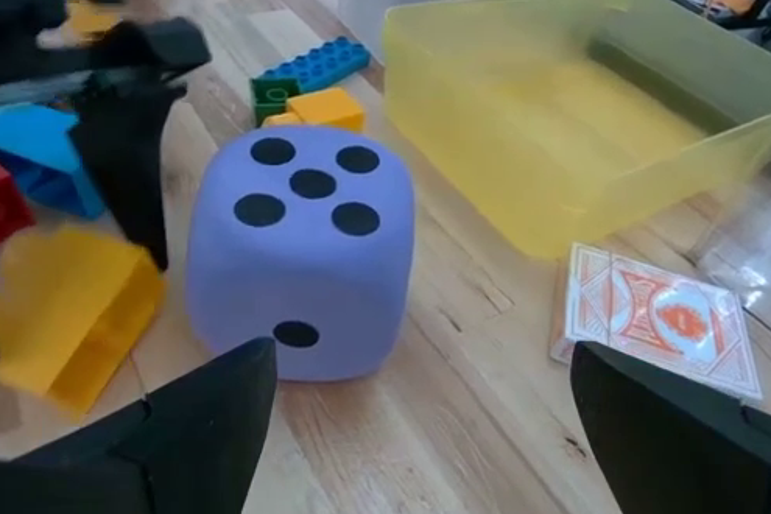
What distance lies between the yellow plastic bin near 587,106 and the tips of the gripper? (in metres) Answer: 0.370 m
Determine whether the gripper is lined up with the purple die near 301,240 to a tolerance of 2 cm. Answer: Nope
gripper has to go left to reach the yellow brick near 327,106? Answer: Yep
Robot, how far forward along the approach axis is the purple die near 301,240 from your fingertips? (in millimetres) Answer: 62 mm
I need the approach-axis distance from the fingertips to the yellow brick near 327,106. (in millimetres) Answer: 221 mm
